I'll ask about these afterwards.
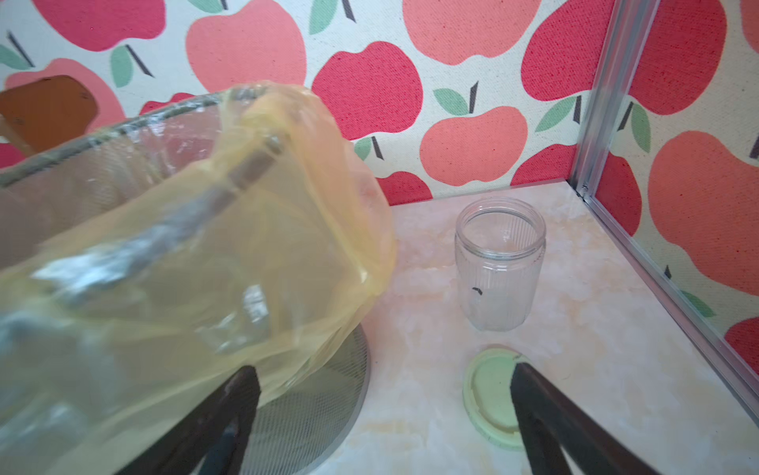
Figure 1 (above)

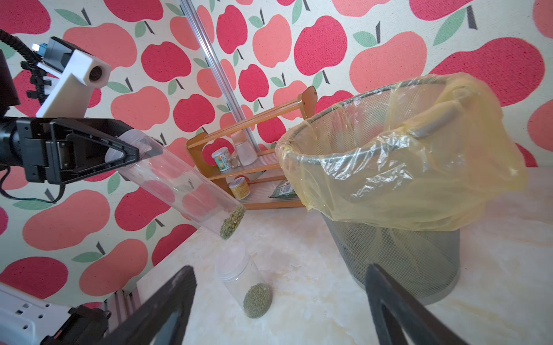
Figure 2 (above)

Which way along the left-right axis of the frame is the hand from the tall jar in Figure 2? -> Right
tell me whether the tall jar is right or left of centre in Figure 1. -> Right
